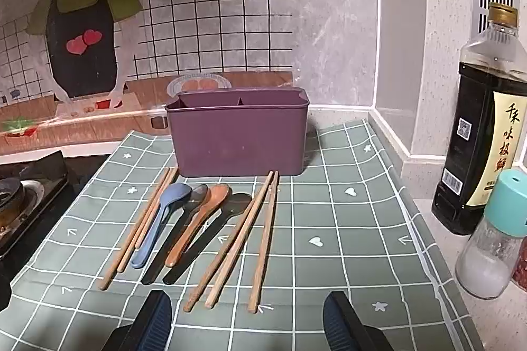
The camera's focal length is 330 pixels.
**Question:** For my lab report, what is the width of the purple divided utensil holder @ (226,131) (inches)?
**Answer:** 7.1

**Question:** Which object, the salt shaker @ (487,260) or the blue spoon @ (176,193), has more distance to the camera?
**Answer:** blue spoon

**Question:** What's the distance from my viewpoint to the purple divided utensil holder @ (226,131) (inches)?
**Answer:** 16.4

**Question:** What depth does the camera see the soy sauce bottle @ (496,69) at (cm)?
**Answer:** 22.4

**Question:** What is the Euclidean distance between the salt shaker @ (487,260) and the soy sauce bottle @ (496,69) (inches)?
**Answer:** 7.3

